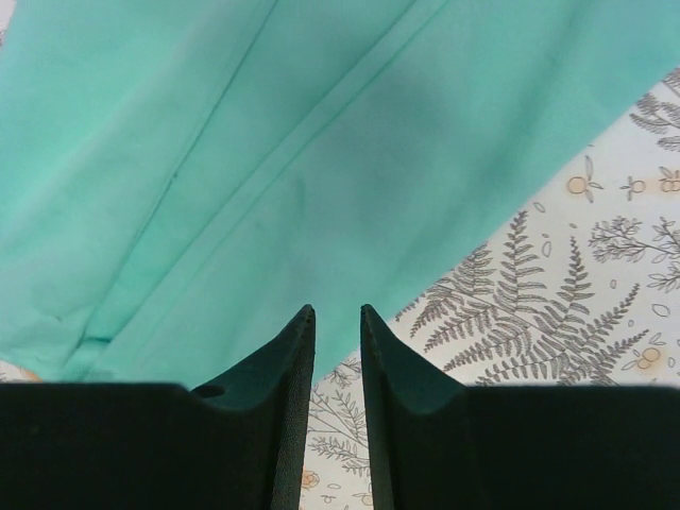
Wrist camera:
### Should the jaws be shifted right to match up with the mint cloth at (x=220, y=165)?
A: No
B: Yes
A

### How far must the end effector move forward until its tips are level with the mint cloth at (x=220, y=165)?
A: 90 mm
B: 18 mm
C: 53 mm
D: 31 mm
A

